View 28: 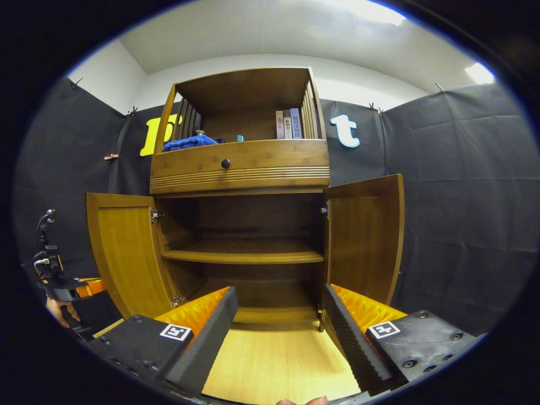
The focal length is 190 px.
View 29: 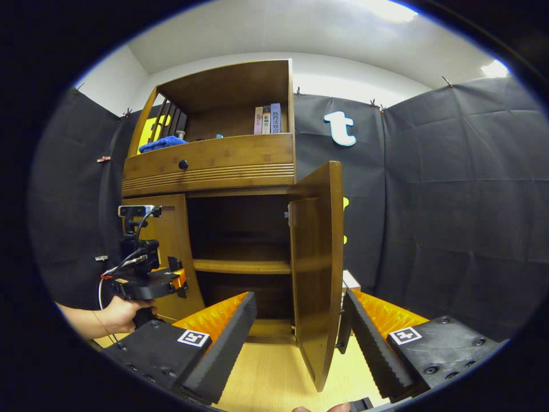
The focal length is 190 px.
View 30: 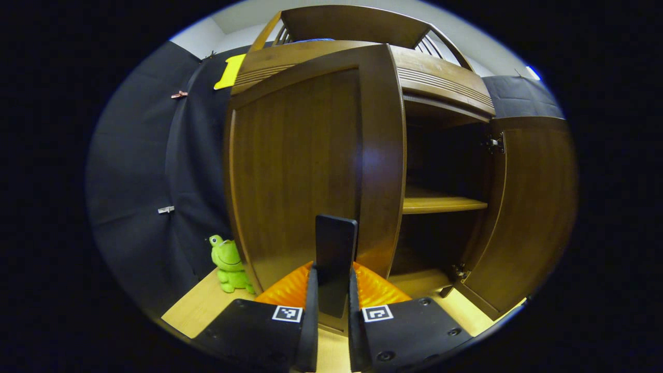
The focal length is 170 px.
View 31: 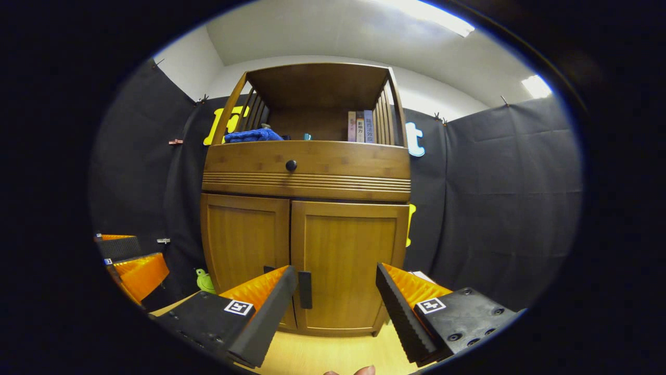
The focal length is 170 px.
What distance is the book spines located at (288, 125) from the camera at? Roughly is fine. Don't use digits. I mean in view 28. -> six hundred seventy-six millimetres
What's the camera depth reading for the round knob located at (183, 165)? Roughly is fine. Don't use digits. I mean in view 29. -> three hundred ninety-five millimetres
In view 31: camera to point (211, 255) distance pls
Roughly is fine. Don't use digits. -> three hundred nineteen millimetres
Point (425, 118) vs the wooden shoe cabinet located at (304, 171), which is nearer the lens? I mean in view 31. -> the wooden shoe cabinet located at (304, 171)
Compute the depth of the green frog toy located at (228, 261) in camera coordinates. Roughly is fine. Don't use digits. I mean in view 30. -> three hundred seventy-nine millimetres
